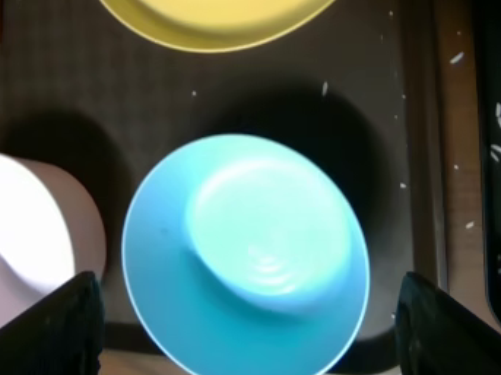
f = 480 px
Query: To get the dark brown serving tray located at (395, 158) centred in the shot as soon as possible, should the camera turn left or right?
Result: right
Query: Suppose a robot drags the dark brown serving tray located at (395, 158) a little to the left. Relative to the image, is that toward the centre or away from the centre?
Result: toward the centre
